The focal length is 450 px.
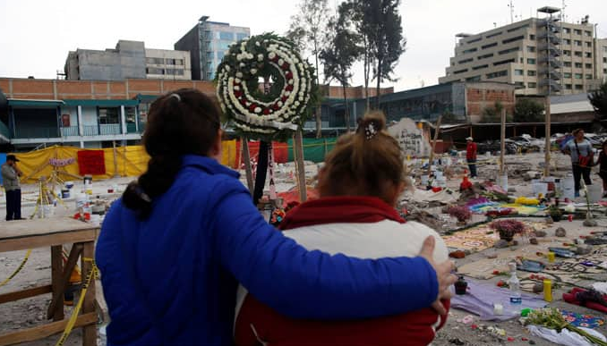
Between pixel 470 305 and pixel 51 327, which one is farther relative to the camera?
pixel 470 305

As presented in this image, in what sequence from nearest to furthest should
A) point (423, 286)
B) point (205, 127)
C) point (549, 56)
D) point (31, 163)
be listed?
1. point (423, 286)
2. point (205, 127)
3. point (31, 163)
4. point (549, 56)

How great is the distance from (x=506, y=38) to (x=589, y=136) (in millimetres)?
57373

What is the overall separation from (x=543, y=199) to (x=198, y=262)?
36.5 ft

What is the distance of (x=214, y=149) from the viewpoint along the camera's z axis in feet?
4.71

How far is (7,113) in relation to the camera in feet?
108

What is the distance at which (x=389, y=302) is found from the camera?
44.0 inches

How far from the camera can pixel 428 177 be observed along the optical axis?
14.5m

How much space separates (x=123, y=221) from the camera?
135 centimetres

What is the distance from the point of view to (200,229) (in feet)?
3.93

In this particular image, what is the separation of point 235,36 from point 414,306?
72520 millimetres

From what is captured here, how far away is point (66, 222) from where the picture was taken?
12.1ft

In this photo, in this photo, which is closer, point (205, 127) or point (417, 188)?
point (205, 127)

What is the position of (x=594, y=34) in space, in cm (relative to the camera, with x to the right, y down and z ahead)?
(5175, -2472, 7959)

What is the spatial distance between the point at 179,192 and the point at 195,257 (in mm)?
186

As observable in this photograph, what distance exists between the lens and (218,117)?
4.84 feet

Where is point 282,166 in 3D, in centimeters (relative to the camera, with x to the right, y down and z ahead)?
(-120, -36, 2550)

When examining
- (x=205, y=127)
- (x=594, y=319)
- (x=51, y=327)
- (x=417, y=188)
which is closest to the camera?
(x=205, y=127)

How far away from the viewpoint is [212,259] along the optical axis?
3.99 feet

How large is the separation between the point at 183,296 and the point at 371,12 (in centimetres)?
3816

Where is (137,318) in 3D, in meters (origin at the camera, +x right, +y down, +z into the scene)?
(-0.48, 0.42, 1.29)

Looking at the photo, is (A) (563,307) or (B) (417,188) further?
(B) (417,188)

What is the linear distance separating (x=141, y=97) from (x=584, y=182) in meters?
33.4
